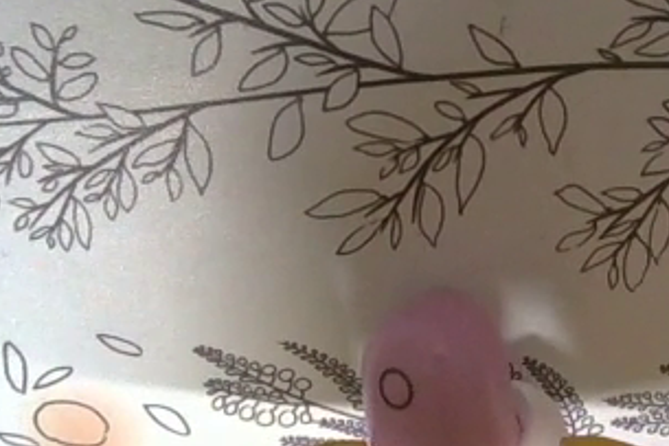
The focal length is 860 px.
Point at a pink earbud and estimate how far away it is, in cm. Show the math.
Pixel: (446, 414)
Opposite edges: (370, 421), (510, 378)
Size in the image = sqrt((510 - 370)**2 + (421 - 378)**2) = 146 px
Physical size ~ 1.6 cm
Distance from the camera = focal length * physical size / size in the image = 860 * 1.6 / 146 = 9.4 cm
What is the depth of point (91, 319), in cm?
9.7
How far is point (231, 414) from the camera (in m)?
0.104
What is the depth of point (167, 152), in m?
0.087
